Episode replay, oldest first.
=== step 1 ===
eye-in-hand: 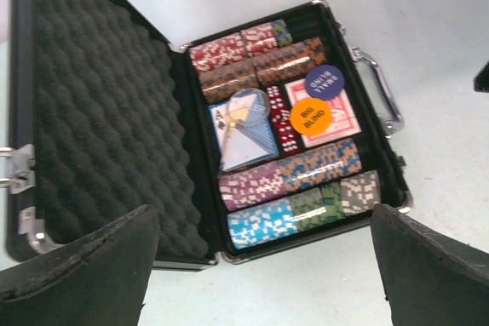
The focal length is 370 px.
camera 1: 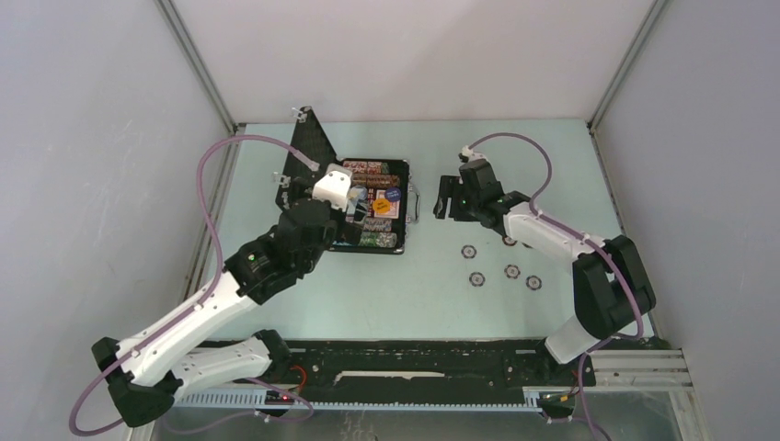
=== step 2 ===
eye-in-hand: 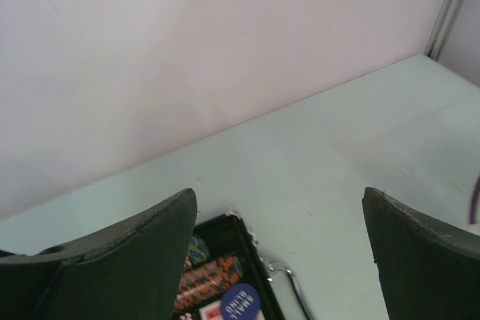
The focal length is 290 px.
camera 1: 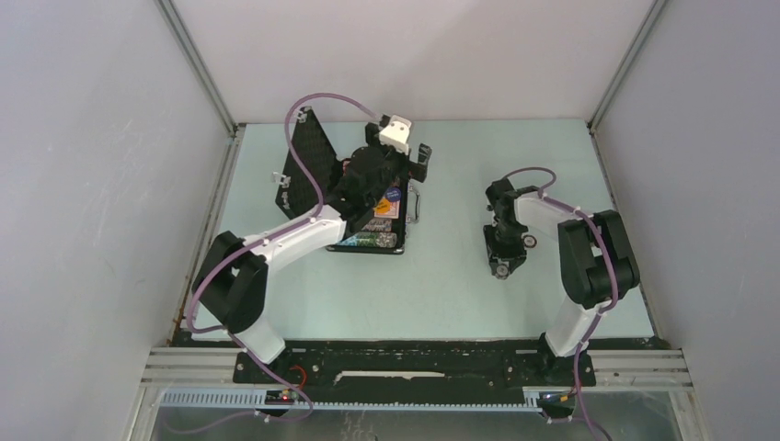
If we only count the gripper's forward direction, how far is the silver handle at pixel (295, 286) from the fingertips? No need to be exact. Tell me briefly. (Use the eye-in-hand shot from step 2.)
3 centimetres.
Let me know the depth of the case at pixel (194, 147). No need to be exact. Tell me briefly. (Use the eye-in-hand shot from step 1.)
The depth is 43 centimetres.
